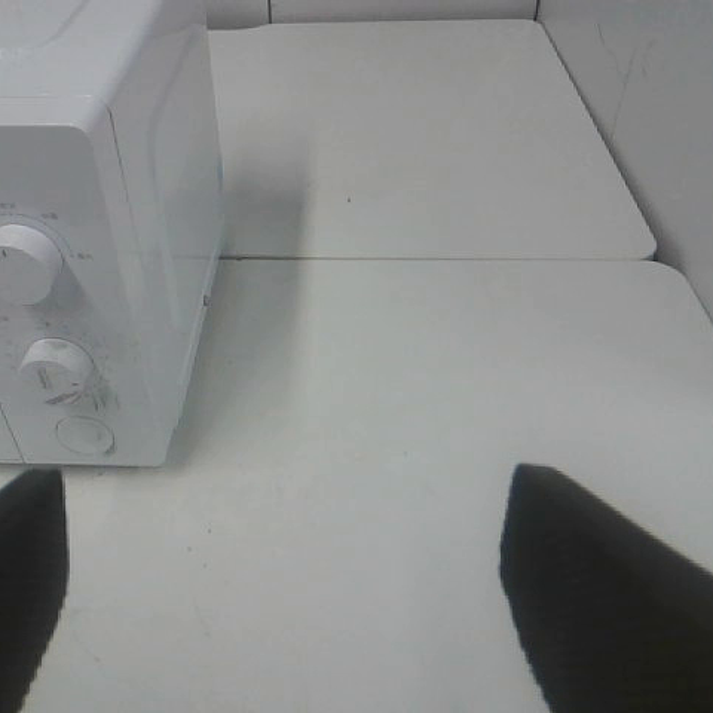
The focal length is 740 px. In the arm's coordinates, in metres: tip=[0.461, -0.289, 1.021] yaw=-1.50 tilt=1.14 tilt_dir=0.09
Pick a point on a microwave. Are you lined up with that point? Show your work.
Microwave: at (14, 156)
Spot straight below the gripper: below the image
Offset right in the image: about -0.116 m
Offset up in the image: about 0.224 m
Image right, in the arm's axes = (cos(yaw), sin(yaw)) = (cos(-1.50), sin(-1.50)) = (0.071, -0.997)
Image up, in the arm's axes = (-sin(yaw), cos(yaw)) = (0.997, 0.071)
Move = offset right * image right + offset up * image up = -0.116 * (0.071, -0.997) + 0.224 * (0.997, 0.071) = (0.215, 0.132) m
New position = tip + move = (0.461, -0.289) + (0.215, 0.132) = (0.676, -0.157) m
Distance to move = sqrt(0.215^2 + 0.132^2) = 0.252 m
Lined up (within 0.02 m)? 0.252 >= 0.02, so no
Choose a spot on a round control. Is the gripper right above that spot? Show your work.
Round control: at (18, 259)
Spot straight below the gripper: below the image
Offset right in the image: about -0.123 m
Offset up in the image: about 0.207 m
Image right, in the arm's axes = (cos(yaw), sin(yaw)) = (cos(-1.50), sin(-1.50)) = (0.071, -0.997)
Image up, in the arm's axes = (-sin(yaw), cos(yaw)) = (0.997, 0.071)
Move = offset right * image right + offset up * image up = -0.123 * (0.071, -0.997) + 0.207 * (0.997, 0.071) = (0.198, 0.137) m
New position = tip + move = (0.461, -0.289) + (0.198, 0.137) = (0.659, -0.152) m
Distance to move = sqrt(0.198^2 + 0.137^2) = 0.241 m
Lined up (within 0.02 m)? 0.241 >= 0.02, so no
